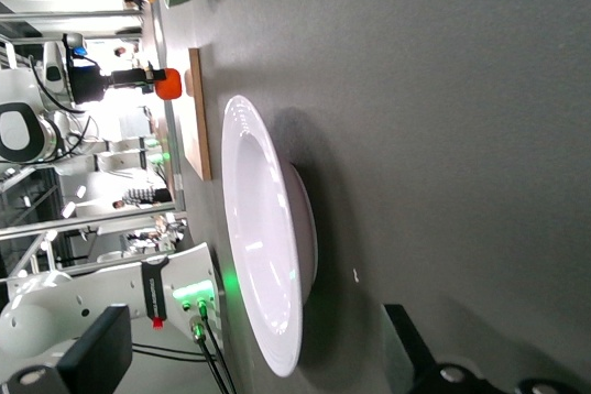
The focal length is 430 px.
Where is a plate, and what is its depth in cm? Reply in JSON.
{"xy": [267, 210], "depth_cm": 37.6}
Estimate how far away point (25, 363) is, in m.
0.765
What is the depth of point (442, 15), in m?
0.151
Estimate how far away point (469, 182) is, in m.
0.150
